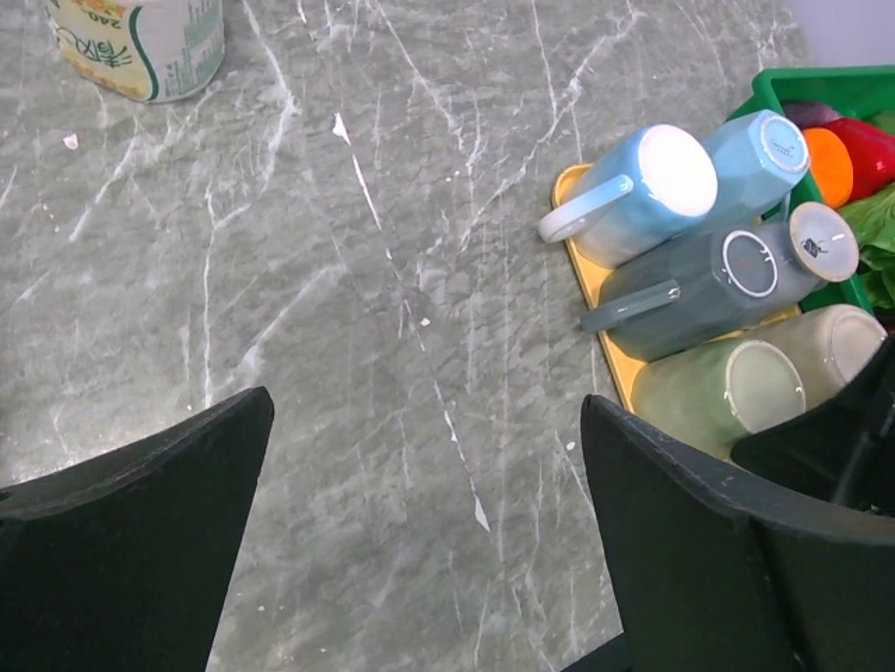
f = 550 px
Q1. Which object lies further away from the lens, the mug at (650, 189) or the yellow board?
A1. The yellow board, it's more distant.

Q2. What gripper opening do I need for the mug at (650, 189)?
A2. About 76 millimeters.

